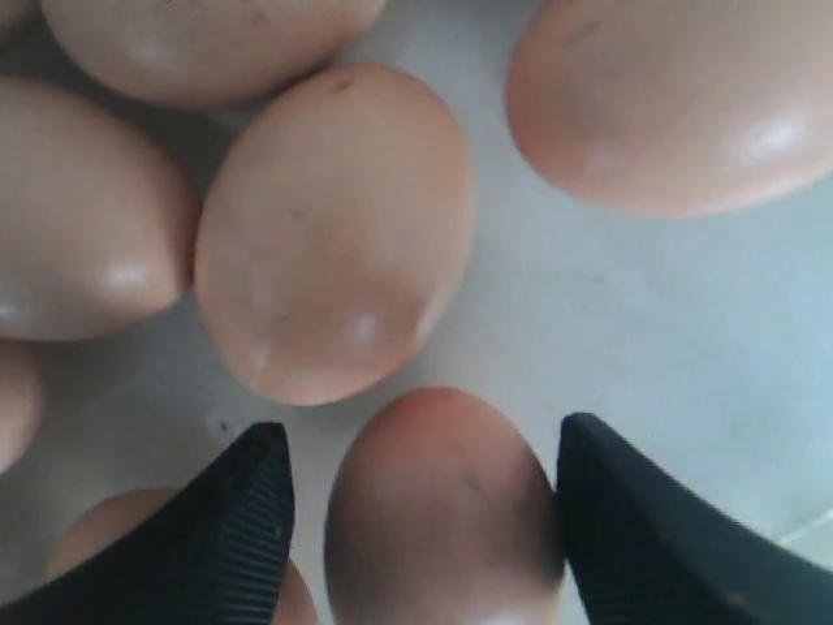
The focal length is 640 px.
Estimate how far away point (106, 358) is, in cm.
14.4
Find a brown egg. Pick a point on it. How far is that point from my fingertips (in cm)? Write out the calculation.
Where the fingertips would meet: at (422, 465), depth ≈ 12.0 cm
Brown egg: at (336, 228), depth ≈ 9.0 cm
Forward = object depth − fingertip depth = 9.0 − 12.0 = -3.0 cm
Right of the fingertips ≈ -1.3 cm
Down from the fingertips ≈ -4.2 cm
Straight-line distance = √(forward² + right² + down²) = √((-3.0)² + (-1.3)² + (-4.2)²) = 5.3 cm
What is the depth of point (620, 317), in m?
0.14
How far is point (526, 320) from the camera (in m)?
0.14
